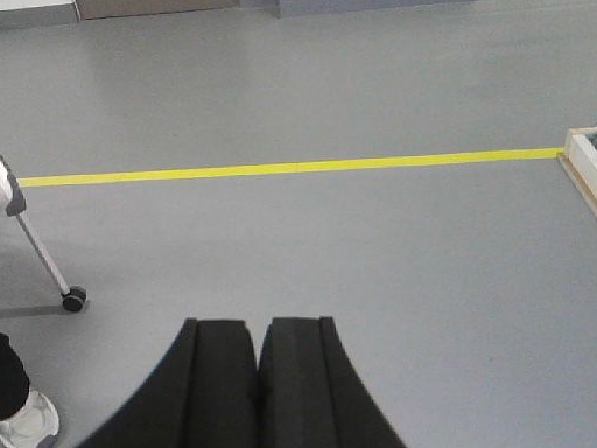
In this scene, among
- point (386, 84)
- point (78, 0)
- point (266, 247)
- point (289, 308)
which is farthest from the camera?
point (78, 0)

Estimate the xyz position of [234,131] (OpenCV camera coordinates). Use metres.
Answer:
(-0.232, -0.339, 2.090)

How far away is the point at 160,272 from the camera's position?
150.4cm

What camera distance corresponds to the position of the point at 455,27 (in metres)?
2.672

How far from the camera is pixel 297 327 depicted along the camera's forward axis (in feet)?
0.418

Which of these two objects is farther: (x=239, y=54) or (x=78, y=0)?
(x=78, y=0)

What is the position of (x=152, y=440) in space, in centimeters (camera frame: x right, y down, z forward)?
(-2.2, 3.2, 8.7)

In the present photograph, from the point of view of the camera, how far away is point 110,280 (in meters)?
1.494

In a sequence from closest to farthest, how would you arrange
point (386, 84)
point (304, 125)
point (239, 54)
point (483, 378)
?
point (483, 378)
point (304, 125)
point (386, 84)
point (239, 54)

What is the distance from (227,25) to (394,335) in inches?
87.83

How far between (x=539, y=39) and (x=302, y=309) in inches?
69.77

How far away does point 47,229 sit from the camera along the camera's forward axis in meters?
1.705

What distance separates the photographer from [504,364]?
120.3cm

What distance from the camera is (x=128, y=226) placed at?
1675 millimetres

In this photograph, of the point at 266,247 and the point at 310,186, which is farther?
the point at 310,186

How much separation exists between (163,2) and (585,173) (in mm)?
2483

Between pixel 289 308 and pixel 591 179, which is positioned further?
pixel 591 179

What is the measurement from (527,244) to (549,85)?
930 millimetres

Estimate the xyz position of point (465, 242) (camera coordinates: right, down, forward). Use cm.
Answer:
(42.2, 4.5, 150.4)

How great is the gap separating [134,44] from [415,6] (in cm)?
143.8

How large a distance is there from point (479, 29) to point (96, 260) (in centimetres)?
197.2

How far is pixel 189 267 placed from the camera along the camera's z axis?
4.947 ft

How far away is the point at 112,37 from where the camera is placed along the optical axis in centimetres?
302.3
